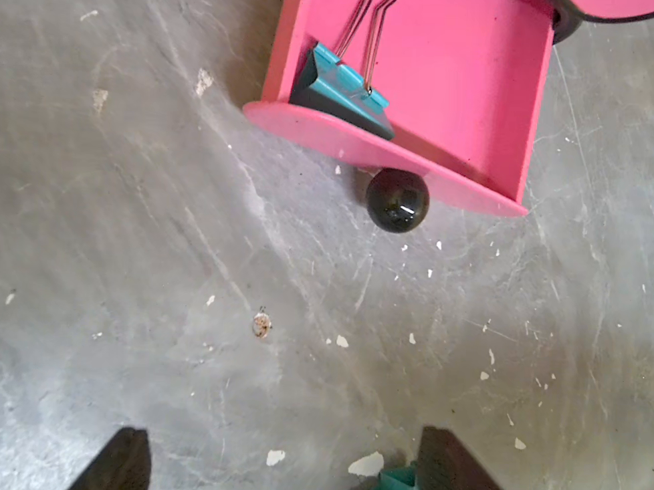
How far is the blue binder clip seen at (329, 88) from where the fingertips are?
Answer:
14.1 centimetres
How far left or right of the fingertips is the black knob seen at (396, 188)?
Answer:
right 5.6 centimetres
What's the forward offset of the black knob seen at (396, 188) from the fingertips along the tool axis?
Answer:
12.7 centimetres
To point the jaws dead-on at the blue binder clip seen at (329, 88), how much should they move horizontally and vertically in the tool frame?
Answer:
right 2.3 centimetres; up 4.1 centimetres
